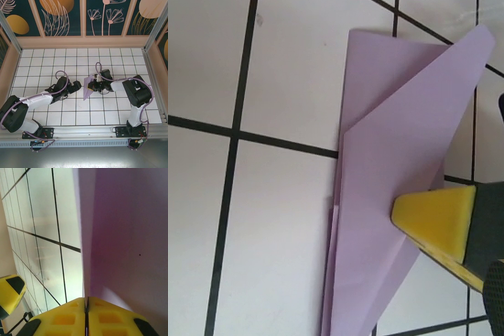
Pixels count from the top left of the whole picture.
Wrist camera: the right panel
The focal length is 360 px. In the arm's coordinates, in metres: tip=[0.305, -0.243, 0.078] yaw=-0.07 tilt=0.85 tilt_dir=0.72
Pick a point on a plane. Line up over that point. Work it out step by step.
Plane: pixel (379, 197)
Going straight down, the gripper lands at: (201, 240)
Gap right in the image ≈ 0.103 m
Gap up in the image ≈ 0.016 m
Image right, in the arm's axes = (cos(yaw), sin(yaw)) = (cos(-0.07), sin(-0.07)) = (0.998, -0.070)
Image up, in the arm's axes = (-sin(yaw), cos(yaw)) = (0.070, 0.998)
Move = gap right * image right + gap up * image up = 0.103 * (0.998, -0.070) + 0.016 * (0.070, 0.998) = (0.104, 0.009) m
New position = tip + move = (0.305, -0.243) + (0.104, 0.009) = (0.409, -0.234) m
Length of the move = sqrt(0.104^2 + 0.009^2) = 0.104 m
Lined up before moving (within 0.02 m)? 0.104 >= 0.02, so no
